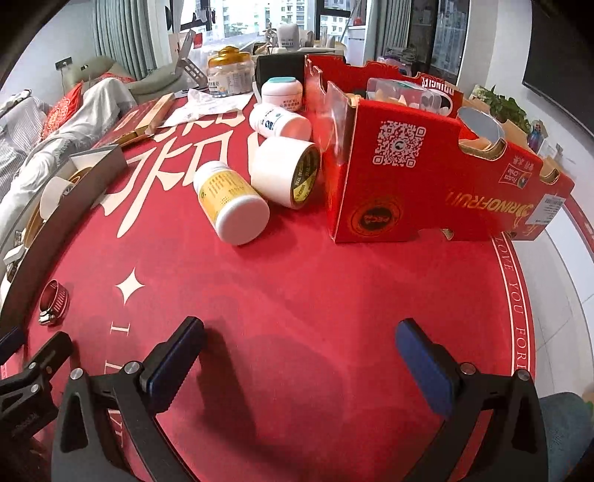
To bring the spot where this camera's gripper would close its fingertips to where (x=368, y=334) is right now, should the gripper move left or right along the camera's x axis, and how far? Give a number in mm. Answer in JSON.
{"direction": "right", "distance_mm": 35}

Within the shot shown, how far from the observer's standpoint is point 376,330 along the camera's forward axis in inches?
4.43

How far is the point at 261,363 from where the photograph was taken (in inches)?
4.04

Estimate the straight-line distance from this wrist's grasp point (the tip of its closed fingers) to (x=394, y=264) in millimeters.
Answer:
67

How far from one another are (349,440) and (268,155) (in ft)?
0.536

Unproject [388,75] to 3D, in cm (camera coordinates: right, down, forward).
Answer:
(13.7, -27.5, 25.3)

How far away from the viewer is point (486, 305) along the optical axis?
0.384ft

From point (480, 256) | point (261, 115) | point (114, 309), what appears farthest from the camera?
point (261, 115)

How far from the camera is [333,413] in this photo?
0.088 m

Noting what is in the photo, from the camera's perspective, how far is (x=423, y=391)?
72mm

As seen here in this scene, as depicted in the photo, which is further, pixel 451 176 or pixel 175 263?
pixel 175 263

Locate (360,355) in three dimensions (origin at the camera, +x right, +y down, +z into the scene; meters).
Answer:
(0.031, 0.052, 0.105)

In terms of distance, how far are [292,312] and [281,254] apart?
0.127 feet

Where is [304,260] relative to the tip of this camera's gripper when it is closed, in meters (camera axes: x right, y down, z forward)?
(0.002, -0.032, 0.009)

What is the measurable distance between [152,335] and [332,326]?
10.4 centimetres

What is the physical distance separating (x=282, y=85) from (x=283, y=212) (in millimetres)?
219

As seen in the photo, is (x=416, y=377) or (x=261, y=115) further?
(x=261, y=115)

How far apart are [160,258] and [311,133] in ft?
0.595

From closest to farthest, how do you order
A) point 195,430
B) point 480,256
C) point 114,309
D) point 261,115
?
1. point 195,430
2. point 114,309
3. point 480,256
4. point 261,115

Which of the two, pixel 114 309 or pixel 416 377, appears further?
pixel 114 309

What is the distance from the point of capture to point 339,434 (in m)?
0.081

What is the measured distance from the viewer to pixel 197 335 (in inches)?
3.88

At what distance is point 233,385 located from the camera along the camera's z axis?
9.5 centimetres

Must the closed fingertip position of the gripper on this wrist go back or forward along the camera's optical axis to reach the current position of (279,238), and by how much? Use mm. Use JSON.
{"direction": "forward", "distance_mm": 19}

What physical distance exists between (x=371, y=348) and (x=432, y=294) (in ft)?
0.178

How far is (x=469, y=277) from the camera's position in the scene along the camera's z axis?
0.427 ft

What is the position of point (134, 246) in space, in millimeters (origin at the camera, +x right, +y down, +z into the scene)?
(-128, -6, 145)
